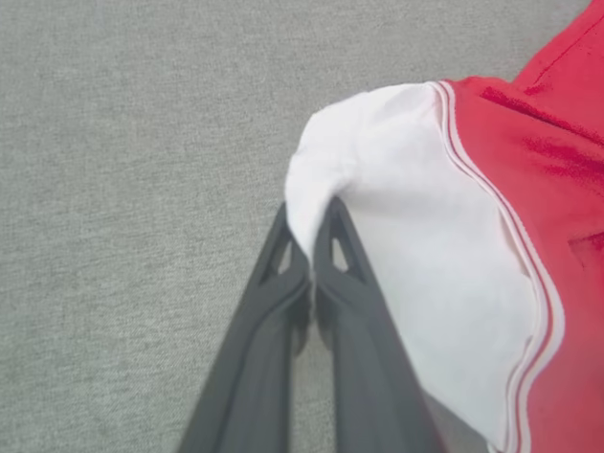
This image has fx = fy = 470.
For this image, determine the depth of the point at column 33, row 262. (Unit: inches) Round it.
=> Close to 9 in.
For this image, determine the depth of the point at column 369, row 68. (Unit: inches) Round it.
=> Close to 11 in.
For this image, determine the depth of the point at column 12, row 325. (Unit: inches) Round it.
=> Close to 8 in.
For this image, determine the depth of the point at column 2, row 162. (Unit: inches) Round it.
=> Close to 10 in.
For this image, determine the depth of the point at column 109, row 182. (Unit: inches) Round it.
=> Close to 10 in.
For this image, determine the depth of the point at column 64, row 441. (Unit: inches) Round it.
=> Close to 8 in.
